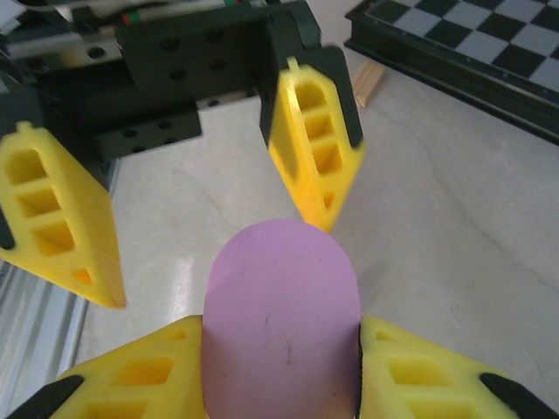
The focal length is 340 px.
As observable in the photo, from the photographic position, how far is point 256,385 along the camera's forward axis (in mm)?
79

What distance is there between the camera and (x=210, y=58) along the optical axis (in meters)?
0.13

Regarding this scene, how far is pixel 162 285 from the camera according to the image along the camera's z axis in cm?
33.0

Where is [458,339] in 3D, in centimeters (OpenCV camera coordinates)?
(14.7, 10.3, 27.4)

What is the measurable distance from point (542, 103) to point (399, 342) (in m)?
0.37

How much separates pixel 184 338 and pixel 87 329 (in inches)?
11.59

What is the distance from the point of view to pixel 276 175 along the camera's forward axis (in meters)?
0.37

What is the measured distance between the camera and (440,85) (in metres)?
0.39

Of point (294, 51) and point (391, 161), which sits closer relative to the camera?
point (294, 51)

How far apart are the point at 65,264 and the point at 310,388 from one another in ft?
0.27

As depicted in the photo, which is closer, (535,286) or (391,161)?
(535,286)

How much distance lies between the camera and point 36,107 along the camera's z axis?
0.11m

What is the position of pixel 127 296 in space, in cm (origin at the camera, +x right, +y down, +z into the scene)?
(-14.3, 8.2, 32.8)

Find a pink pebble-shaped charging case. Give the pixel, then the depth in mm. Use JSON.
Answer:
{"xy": [279, 324], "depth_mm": 83}

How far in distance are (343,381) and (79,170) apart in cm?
11.2

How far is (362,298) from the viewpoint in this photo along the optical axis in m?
0.30

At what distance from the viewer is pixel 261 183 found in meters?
0.37

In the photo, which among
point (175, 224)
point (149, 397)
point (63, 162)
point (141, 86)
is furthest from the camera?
point (175, 224)
